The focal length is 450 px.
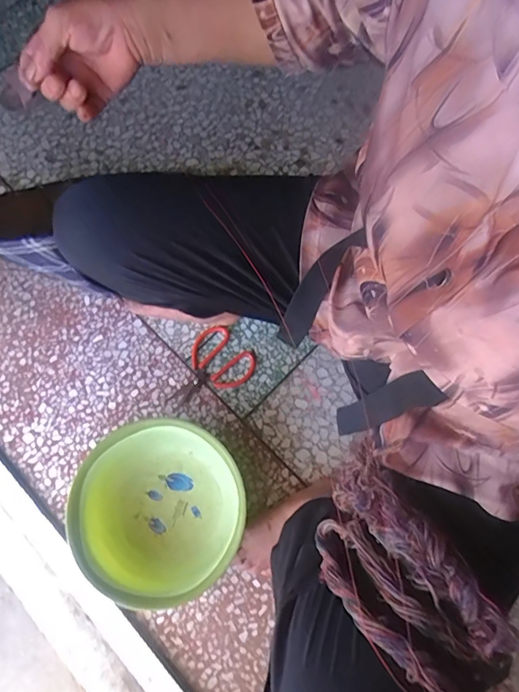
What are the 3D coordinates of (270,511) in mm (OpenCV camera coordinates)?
(19, 275, 748)

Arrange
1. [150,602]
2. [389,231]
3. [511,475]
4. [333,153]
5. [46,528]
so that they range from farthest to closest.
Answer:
[333,153], [46,528], [150,602], [511,475], [389,231]

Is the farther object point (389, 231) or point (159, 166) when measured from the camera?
point (159, 166)

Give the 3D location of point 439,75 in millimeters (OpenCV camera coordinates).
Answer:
(97, -146, 243)

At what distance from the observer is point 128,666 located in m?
0.708

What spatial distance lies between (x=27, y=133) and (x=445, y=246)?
106.8 centimetres

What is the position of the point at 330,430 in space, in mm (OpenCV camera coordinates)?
(126, 151, 802)

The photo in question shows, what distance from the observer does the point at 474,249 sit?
0.248 meters

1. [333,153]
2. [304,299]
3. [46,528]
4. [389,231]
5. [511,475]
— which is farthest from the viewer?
[333,153]

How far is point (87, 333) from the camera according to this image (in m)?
0.876

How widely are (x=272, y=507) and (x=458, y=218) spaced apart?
2.037 ft

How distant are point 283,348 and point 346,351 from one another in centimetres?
39.2

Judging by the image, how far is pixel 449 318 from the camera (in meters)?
0.272

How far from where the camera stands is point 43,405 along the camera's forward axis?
0.836 m

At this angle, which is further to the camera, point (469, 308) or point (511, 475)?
point (511, 475)

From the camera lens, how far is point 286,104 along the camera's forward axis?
1021mm

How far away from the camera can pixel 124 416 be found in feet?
2.703

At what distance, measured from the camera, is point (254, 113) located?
1.023m

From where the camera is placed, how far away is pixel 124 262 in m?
0.436

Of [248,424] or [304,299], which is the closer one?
[304,299]

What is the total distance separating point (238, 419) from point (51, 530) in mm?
364

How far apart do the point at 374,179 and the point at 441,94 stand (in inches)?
2.65

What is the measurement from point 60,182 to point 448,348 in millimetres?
922
